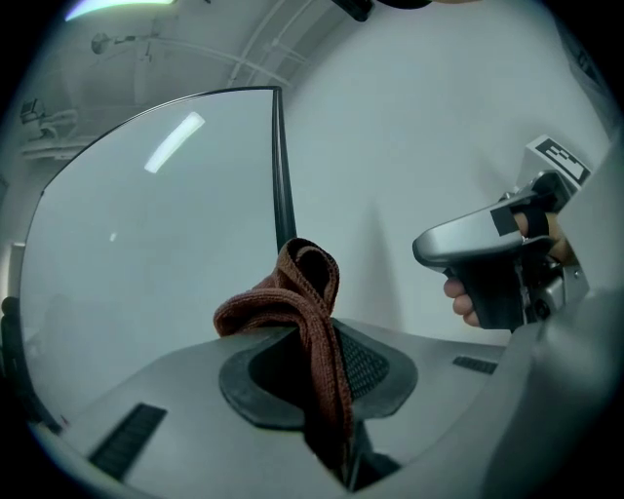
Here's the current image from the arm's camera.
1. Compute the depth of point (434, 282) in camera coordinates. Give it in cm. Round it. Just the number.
29
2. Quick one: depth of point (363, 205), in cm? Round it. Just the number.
46
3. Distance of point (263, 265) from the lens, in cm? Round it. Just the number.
85
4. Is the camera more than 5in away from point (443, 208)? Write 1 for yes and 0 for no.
1
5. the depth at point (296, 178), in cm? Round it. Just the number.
81
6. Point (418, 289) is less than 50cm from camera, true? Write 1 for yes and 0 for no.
1
